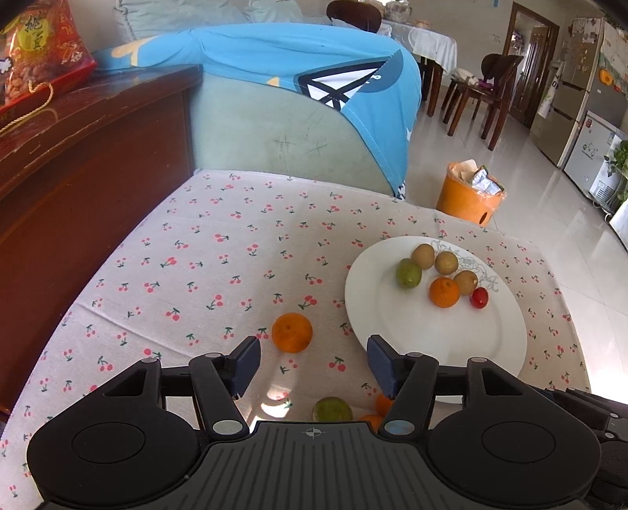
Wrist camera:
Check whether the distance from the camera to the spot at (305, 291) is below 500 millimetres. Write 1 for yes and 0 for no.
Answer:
1
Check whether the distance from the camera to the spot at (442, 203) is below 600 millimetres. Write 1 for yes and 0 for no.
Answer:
0
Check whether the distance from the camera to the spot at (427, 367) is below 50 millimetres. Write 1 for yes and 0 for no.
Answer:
0
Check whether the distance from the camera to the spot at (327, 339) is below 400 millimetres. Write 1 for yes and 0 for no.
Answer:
1
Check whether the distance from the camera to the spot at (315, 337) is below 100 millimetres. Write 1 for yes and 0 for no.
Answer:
0
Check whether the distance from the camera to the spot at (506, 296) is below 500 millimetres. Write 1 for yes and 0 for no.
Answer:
1
